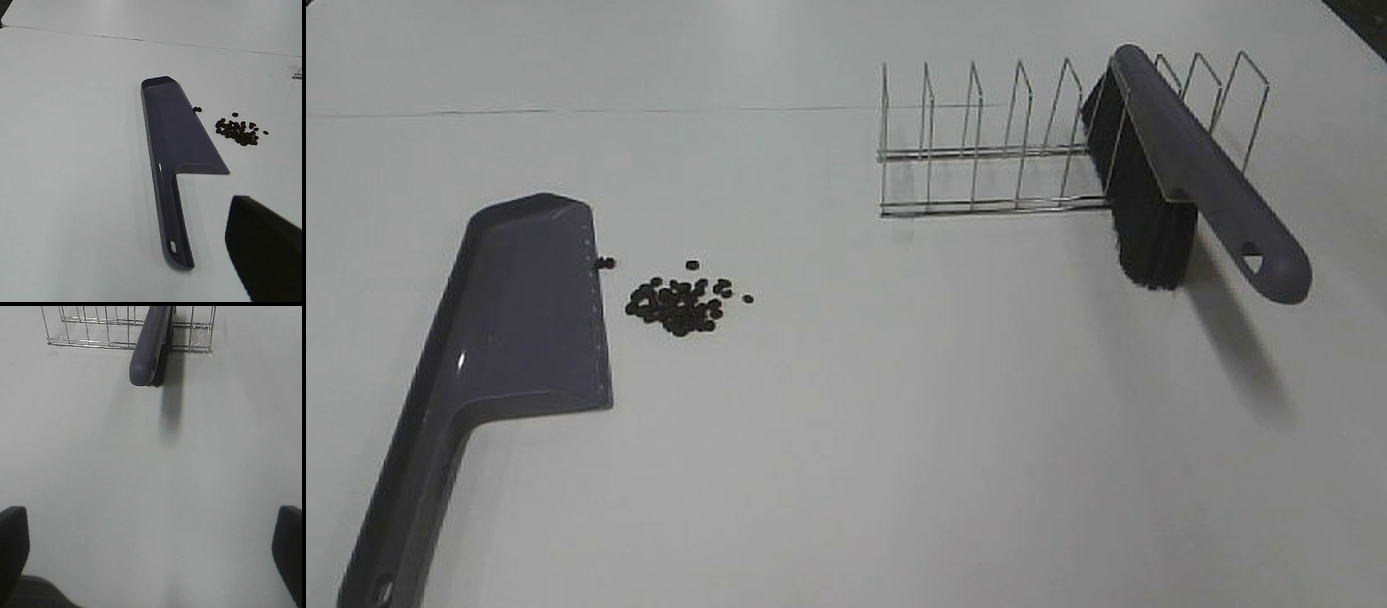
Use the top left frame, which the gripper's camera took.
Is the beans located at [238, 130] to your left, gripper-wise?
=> Nope
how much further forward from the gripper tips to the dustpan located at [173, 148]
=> 31.3 centimeters
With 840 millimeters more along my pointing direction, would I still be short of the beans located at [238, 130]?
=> Nope
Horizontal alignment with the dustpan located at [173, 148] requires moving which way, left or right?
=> Right
